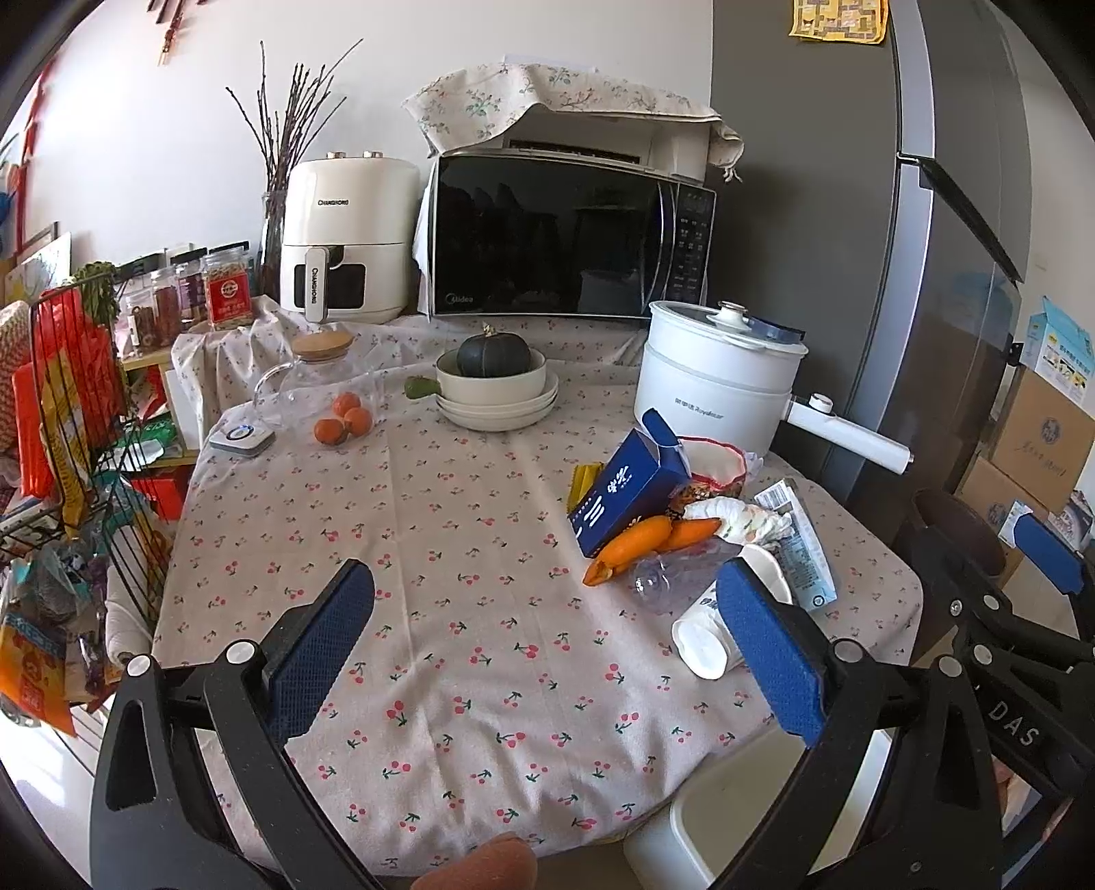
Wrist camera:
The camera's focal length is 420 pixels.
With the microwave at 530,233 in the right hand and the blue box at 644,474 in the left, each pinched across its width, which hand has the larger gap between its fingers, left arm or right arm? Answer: Right arm
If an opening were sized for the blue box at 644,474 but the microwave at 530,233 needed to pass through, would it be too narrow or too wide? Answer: Too narrow
